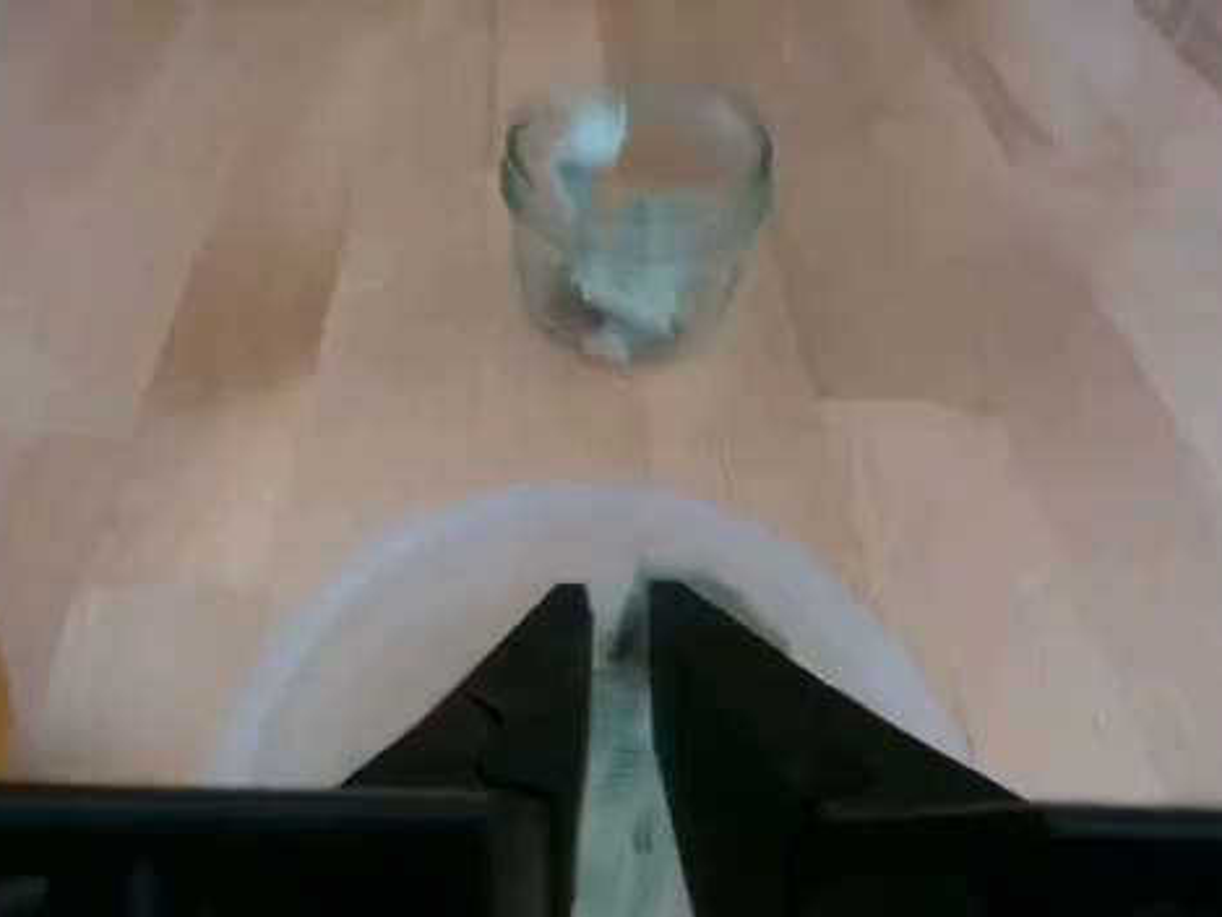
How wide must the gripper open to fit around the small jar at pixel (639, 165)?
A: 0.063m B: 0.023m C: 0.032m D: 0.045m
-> A
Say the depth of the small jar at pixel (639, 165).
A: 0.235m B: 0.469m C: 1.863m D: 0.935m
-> A
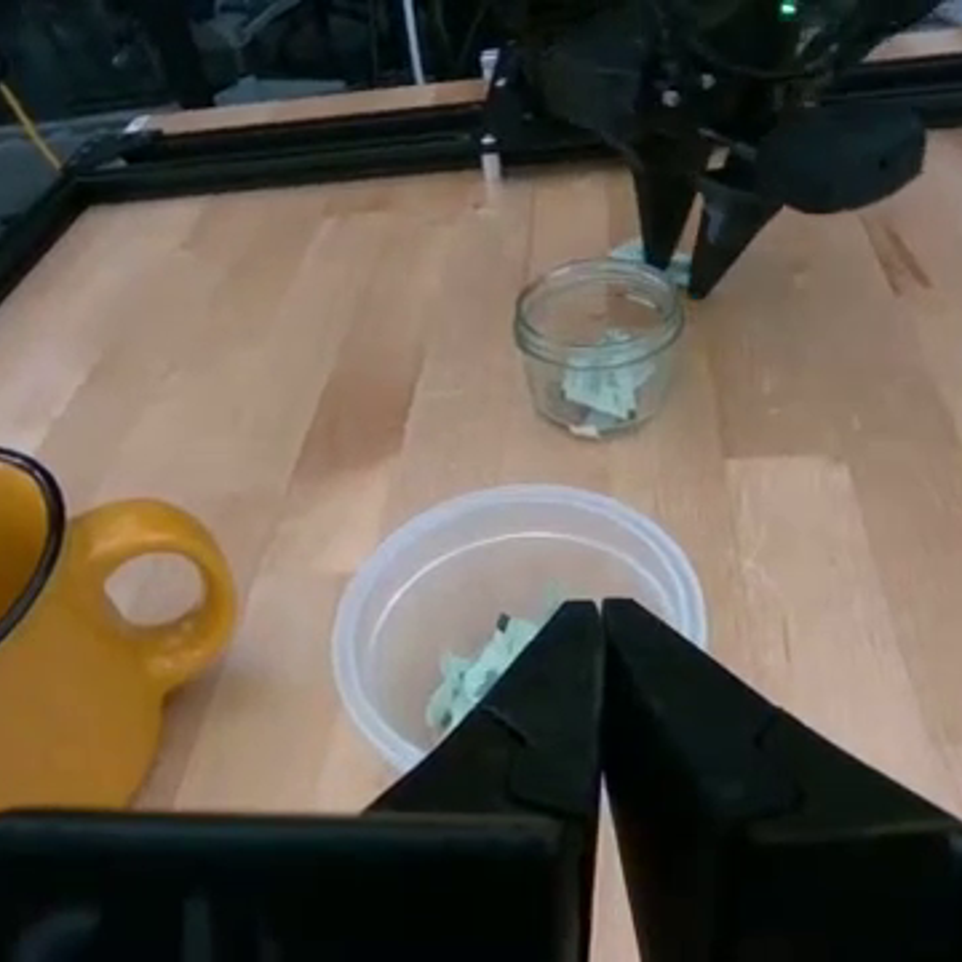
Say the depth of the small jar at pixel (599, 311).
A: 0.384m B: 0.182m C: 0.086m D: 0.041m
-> A
